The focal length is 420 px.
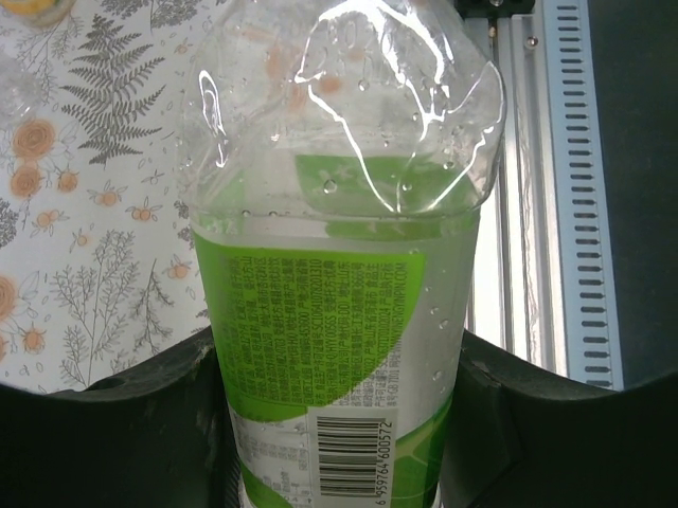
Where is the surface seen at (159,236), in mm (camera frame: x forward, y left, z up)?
(352, 150, 16)

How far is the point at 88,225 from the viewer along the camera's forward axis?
358mm

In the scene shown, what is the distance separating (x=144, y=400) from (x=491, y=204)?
0.33 metres

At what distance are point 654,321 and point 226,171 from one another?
14.65 inches

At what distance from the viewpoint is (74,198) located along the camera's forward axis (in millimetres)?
364

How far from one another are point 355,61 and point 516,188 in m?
0.32

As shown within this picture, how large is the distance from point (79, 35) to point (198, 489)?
1.523 feet

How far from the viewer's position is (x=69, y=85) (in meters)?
0.39

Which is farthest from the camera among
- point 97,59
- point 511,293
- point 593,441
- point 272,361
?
point 97,59

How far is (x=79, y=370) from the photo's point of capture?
33.3cm

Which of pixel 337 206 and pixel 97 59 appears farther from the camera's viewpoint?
pixel 97 59

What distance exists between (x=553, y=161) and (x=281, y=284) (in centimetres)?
35.3

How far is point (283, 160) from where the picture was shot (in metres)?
0.06

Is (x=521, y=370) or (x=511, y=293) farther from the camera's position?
(x=511, y=293)

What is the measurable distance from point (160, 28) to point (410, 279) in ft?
1.43

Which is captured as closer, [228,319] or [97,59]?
[228,319]

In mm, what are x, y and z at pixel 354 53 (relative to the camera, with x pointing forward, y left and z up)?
(66, -3, 32)

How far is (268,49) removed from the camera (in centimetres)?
6.9

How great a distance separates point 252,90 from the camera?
6.8 cm

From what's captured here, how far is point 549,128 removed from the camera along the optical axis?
0.35m

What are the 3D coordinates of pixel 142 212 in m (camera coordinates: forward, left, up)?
(0.358, 0.167, 0.037)

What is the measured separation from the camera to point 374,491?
8.5 centimetres

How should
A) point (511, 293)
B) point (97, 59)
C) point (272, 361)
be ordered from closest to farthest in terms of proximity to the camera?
point (272, 361), point (511, 293), point (97, 59)
